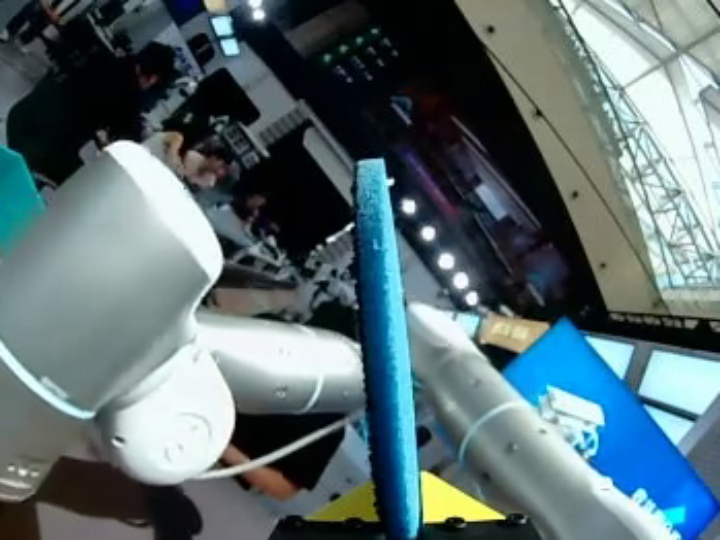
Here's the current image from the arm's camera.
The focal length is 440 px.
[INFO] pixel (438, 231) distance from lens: 599.3 cm
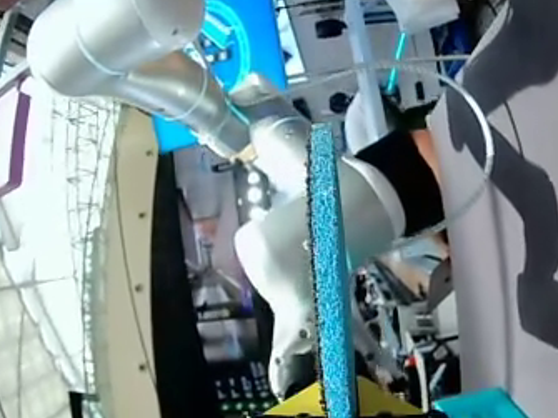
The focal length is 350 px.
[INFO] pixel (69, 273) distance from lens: 498.9 cm
